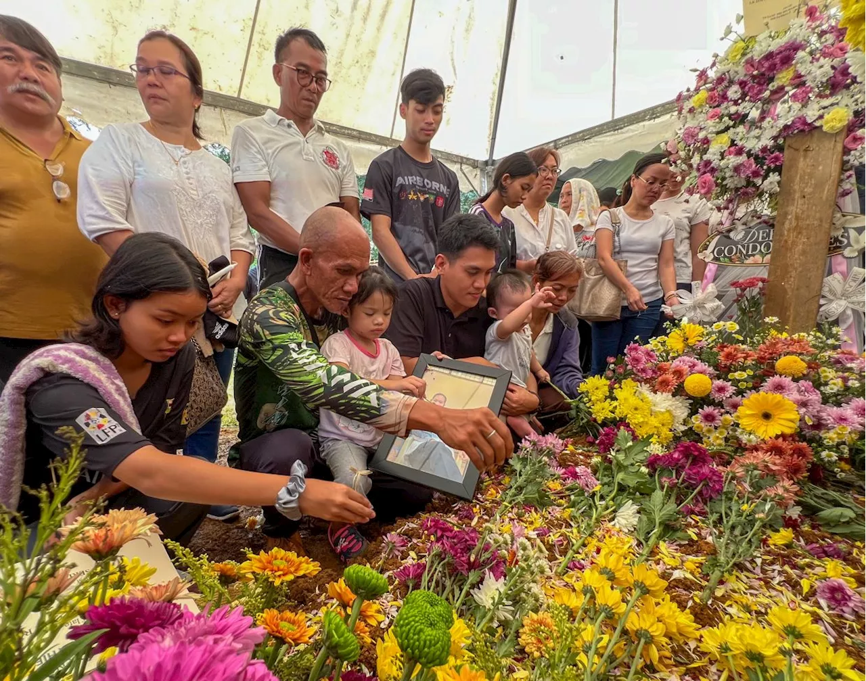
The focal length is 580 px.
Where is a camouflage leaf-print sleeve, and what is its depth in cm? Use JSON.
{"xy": [315, 370], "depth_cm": 131.5}
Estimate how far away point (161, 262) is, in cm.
112.7
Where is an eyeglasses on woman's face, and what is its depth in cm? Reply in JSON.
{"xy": [156, 71], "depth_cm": 158.4}
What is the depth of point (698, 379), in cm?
146.4
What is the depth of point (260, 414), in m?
1.626
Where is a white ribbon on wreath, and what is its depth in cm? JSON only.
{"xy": [697, 305], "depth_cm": 195.8}
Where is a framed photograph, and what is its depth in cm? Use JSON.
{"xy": [427, 445], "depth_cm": 136.3}
